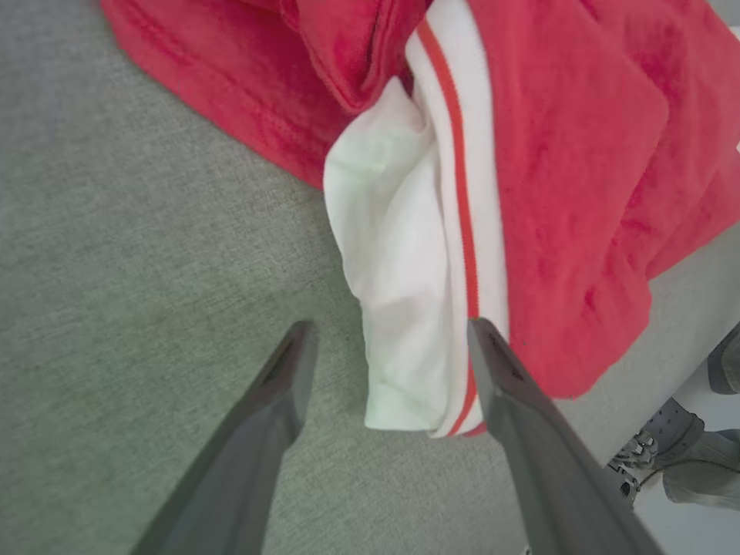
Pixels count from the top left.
- the point at (398,277) z-depth: 0.121 m.
- the white sleeve seen at (401,254) z-depth: 0.121 m.
- the point at (117,465) z-depth: 0.127 m.
